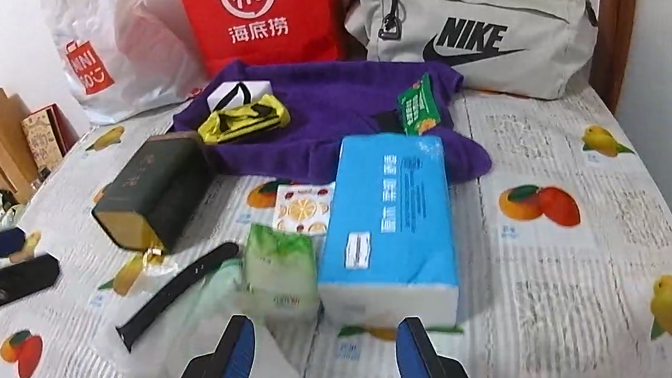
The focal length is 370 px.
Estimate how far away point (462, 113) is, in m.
0.418
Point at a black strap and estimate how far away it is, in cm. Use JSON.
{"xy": [175, 292], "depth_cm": 29.1}
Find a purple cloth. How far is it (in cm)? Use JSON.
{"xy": [336, 118], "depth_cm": 43.7}
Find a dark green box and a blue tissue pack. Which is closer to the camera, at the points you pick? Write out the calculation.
Dark green box: at (157, 196), depth ≈ 31.2 cm
Blue tissue pack: at (390, 220), depth ≈ 24.2 cm
Comparison: 24.2 < 31.2
Closer: blue tissue pack
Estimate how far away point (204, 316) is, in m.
0.278
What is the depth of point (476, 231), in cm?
29.6
